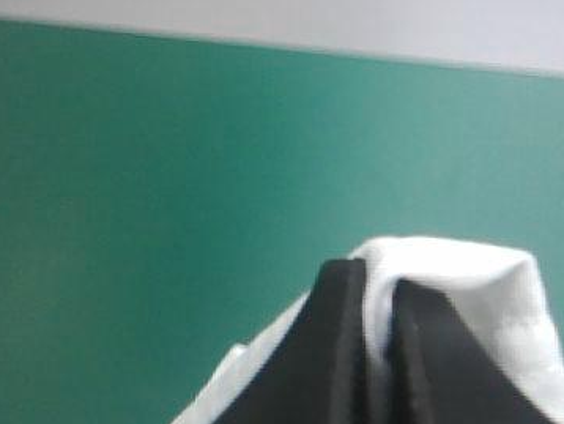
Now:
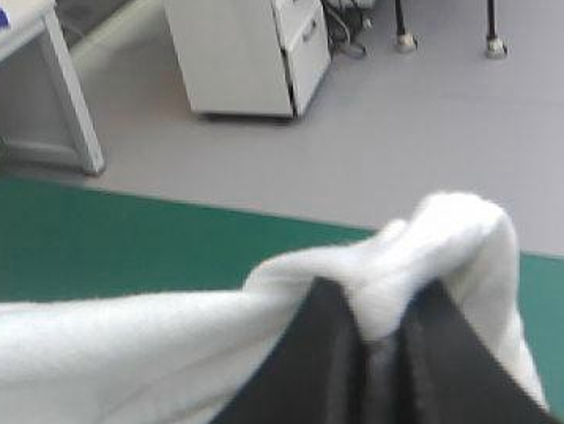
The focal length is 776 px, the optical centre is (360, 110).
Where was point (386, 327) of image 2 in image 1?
moved
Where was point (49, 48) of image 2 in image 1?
out of view
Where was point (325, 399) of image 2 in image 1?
on the gripper
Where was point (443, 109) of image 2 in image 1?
out of view
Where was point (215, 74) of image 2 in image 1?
out of view
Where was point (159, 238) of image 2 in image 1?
out of view
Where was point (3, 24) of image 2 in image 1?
out of view
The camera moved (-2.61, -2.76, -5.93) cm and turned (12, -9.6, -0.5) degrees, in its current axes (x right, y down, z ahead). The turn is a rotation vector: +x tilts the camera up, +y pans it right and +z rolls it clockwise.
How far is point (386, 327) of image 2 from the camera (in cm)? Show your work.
Same point in image 1: it moved, so can't triangulate
Estimated depth ≈ 9.9 cm
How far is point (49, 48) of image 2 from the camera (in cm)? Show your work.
Same point in image 1: out of view, so can't triangulate
Estimated depth ≈ 230.3 cm
